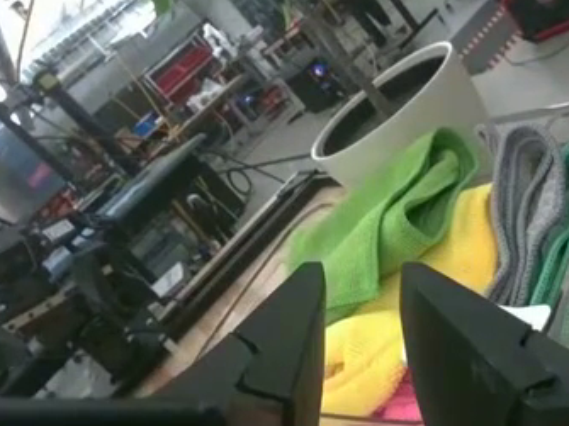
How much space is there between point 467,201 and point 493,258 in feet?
0.155

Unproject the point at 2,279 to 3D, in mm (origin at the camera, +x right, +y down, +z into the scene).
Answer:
(-293, 68, 590)

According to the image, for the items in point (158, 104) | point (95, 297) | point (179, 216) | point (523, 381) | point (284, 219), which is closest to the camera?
point (523, 381)

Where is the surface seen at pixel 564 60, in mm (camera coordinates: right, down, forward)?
(1512, -824, 2856)

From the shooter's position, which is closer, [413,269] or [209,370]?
[209,370]

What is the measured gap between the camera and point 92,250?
2.044 feet

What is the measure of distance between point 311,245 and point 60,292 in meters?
0.358

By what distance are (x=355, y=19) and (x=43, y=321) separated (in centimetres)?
446.6

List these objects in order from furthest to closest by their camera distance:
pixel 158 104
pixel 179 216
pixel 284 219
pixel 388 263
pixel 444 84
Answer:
pixel 158 104
pixel 179 216
pixel 284 219
pixel 444 84
pixel 388 263

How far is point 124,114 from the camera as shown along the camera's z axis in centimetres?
444.0

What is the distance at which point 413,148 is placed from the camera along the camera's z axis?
0.341 m

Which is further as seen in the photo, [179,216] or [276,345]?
[179,216]

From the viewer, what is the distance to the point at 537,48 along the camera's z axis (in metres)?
3.223

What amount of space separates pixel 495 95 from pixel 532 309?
3227 millimetres

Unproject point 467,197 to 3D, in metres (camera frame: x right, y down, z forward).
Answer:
(0.097, -0.008, 0.287)

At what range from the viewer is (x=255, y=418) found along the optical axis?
0.049m

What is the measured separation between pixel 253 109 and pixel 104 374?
162.14 inches

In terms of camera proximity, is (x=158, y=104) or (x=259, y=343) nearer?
(x=259, y=343)

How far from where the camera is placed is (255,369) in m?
0.065

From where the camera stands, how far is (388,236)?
274 mm

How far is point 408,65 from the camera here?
0.459 metres

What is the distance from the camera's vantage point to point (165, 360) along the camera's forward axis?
723mm

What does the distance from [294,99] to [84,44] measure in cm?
174.0
